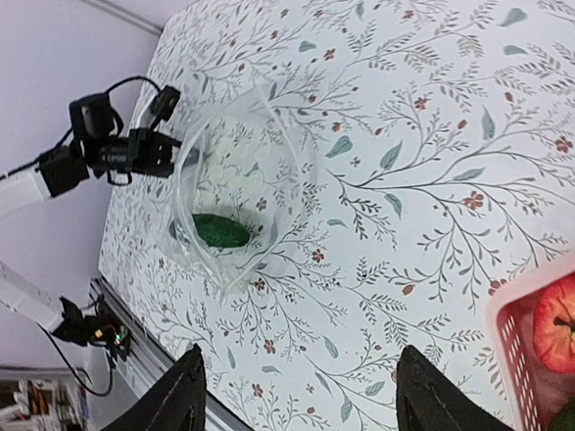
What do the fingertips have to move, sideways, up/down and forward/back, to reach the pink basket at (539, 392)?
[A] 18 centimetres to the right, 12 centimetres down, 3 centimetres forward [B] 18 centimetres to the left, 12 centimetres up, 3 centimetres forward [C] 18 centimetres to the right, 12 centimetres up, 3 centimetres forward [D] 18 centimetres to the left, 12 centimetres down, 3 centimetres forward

A

